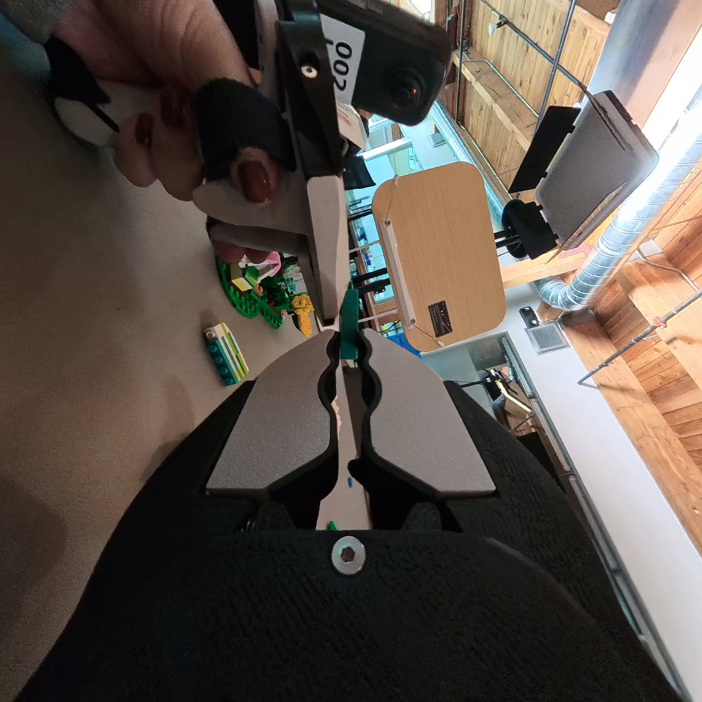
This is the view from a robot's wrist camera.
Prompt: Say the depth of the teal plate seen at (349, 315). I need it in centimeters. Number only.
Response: 13.1

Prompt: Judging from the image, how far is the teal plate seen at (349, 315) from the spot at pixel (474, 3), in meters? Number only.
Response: 7.035

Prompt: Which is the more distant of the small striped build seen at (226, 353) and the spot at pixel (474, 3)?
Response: spot at pixel (474, 3)

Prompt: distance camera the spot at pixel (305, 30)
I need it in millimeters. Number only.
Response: 107

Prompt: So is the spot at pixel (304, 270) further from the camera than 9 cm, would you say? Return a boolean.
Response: true

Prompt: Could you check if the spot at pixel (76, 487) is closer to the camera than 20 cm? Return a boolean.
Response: true

